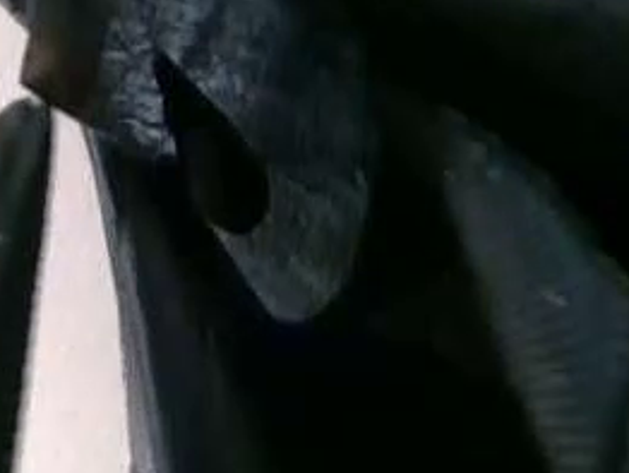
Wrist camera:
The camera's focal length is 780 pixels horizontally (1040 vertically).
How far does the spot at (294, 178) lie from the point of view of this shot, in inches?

Looks like 4.4 inches.

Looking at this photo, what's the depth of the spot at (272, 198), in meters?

The spot at (272, 198) sits about 0.113 meters away.

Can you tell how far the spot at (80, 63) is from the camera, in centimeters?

Maybe 10.8 centimeters.

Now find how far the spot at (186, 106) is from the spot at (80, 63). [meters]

Looks like 0.016 meters.

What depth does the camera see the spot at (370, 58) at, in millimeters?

Looks like 110 millimeters.

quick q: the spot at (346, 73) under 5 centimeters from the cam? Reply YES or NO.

NO

